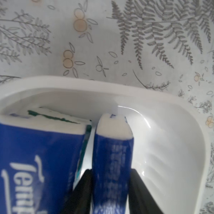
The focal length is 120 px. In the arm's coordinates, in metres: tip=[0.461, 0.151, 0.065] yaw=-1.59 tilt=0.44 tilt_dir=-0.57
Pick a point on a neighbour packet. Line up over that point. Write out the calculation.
Neighbour packet: pixel (37, 148)
Going straight down, the gripper lands at: (110, 175)
Gap right in the picture ≈ -0.046 m
Gap up in the picture ≈ 0.032 m
Picture right, in the arm's axes = (cos(yaw), sin(yaw)) = (cos(-1.59), sin(-1.59)) = (-0.019, -1.000)
Picture up, in the arm's axes = (-sin(yaw), cos(yaw)) = (1.000, -0.019)
Move = gap right · picture right + gap up · picture up = -0.046 · (-0.019, -1.000) + 0.032 · (1.000, -0.019) = (0.033, 0.045) m
New position = tip + move = (0.461, 0.151) + (0.033, 0.045) = (0.494, 0.196) m
Length of the move = √(0.033² + 0.045²) = 0.056 m
Lined up before moving (within 0.02 m)? 0.056 ≥ 0.02, so no
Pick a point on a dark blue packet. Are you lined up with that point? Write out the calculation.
Dark blue packet: pixel (112, 148)
Going straight down, the gripper lands at: (110, 175)
Gap right in the picture ≈ -0.004 m
Gap up in the picture ≈ 0.028 m
Picture right, in the arm's axes = (cos(yaw), sin(yaw)) = (cos(-1.59), sin(-1.59)) = (-0.019, -1.000)
Picture up, in the arm's axes = (-sin(yaw), cos(yaw)) = (1.000, -0.019)
Move = gap right · picture right + gap up · picture up = -0.004 · (-0.019, -1.000) + 0.028 · (1.000, -0.019) = (0.028, 0.003) m
New position = tip + move = (0.461, 0.151) + (0.028, 0.003) = (0.489, 0.154) m
Length of the move = √(0.028² + 0.003²) = 0.028 m
Lined up (within 0.02 m)? 0.028 ≥ 0.02, so no
